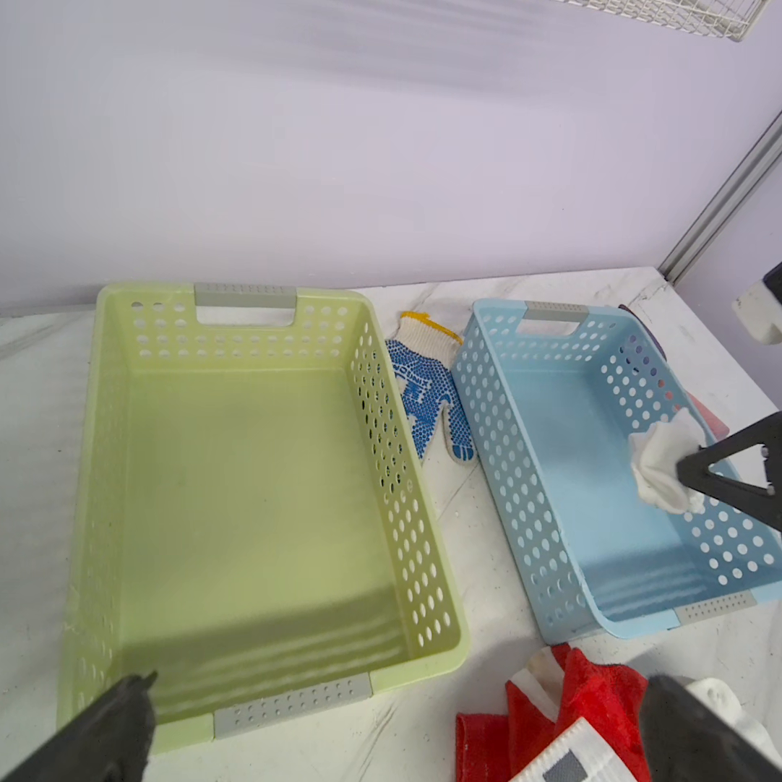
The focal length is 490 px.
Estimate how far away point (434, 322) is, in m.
0.566
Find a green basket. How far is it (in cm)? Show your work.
Pixel: (109, 525)
Opposite edges: (261, 726), (286, 290)
Apparent span = sqrt((286 - 261)^2 + (726 - 290)^2) = 437 px
Actual span: about 29.6 cm
Depth = focal length * actual span / apparent span = 490 * 29.6 / 437 = 33.2 cm
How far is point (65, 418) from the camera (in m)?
0.380
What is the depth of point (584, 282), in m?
0.708
